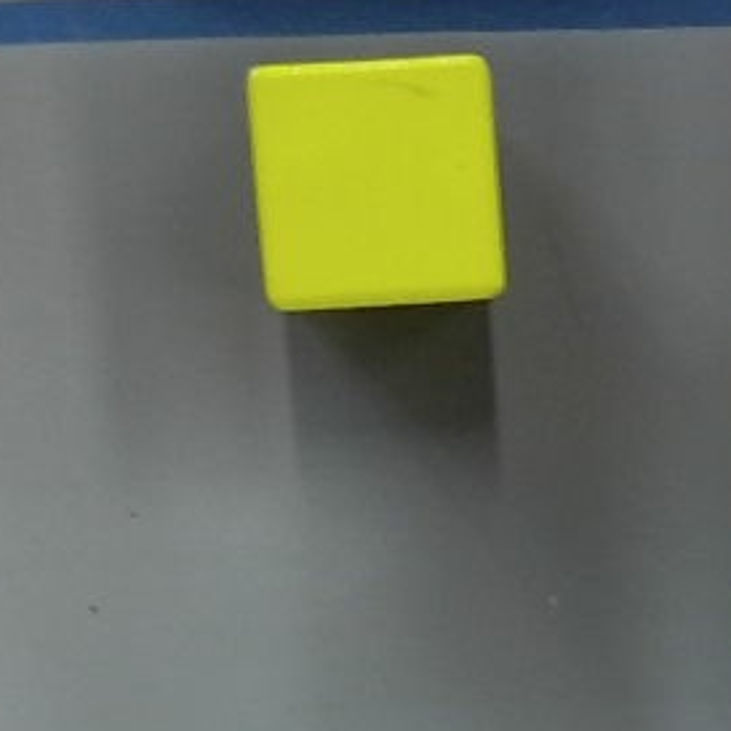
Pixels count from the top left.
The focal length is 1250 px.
1. width of the block? Round it.
2 inches
